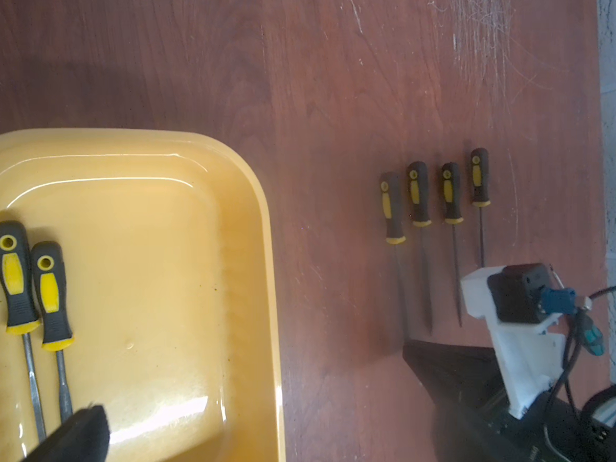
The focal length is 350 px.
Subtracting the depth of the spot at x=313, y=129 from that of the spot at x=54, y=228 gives -103mm.
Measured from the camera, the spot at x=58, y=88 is 207mm away.
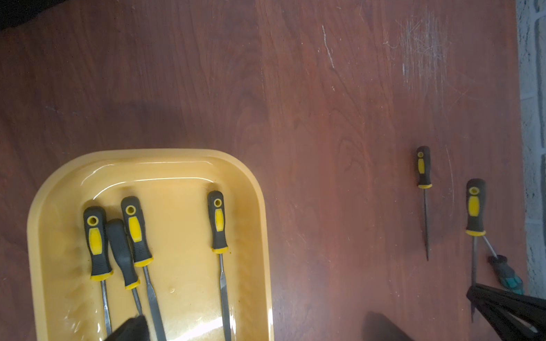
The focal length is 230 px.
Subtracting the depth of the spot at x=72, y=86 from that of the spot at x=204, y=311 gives 32mm.
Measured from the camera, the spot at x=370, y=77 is 364mm away.
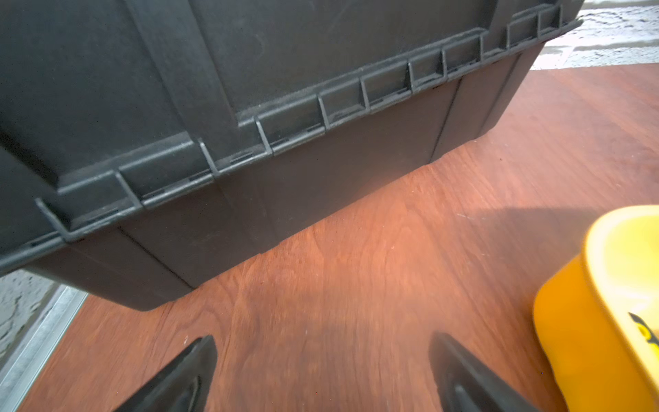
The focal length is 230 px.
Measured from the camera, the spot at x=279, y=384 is 141mm away.
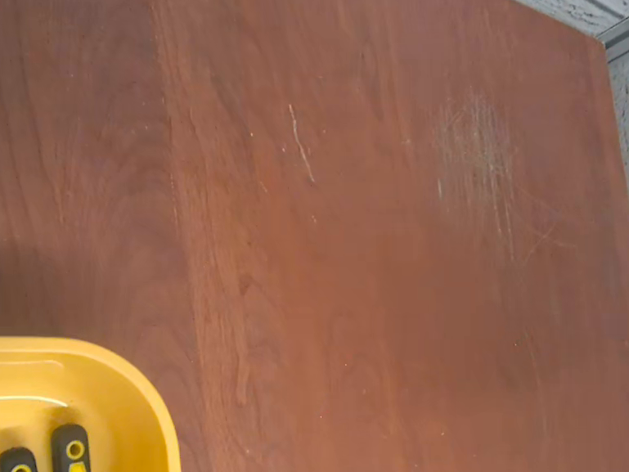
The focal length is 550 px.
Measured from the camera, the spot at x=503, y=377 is 474mm away.
